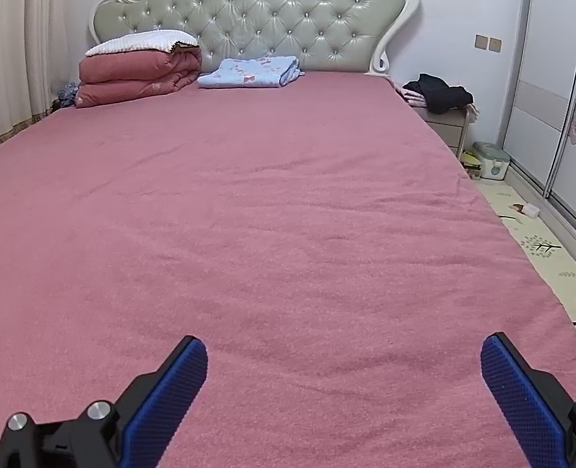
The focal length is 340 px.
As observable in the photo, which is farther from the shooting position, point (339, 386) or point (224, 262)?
point (224, 262)

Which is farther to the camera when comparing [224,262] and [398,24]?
[398,24]

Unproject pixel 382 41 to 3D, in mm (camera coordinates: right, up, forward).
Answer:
(511, 1136, 1713)

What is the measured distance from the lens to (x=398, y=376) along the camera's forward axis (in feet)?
0.87

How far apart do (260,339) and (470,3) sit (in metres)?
2.29

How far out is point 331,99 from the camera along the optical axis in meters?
1.23

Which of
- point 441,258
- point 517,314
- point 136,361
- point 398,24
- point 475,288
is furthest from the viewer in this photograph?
point 398,24

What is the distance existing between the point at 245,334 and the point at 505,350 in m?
0.26

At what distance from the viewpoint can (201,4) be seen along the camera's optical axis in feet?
5.57

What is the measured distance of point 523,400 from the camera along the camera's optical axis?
0.07 metres

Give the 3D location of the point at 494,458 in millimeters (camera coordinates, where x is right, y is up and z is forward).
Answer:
(148, -171, 180)

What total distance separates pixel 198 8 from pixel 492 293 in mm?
2154

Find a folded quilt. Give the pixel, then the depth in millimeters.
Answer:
[135, 75], 1477 millimeters

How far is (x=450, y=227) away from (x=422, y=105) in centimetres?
146.5

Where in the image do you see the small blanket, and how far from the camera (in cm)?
(250,72), 160.9 cm

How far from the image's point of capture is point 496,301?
0.34 metres

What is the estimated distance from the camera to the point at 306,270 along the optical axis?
1.296 feet

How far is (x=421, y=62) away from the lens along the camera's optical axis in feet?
6.04

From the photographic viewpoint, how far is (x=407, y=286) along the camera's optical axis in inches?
14.36

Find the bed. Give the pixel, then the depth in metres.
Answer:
[260, 233], 0.465 metres
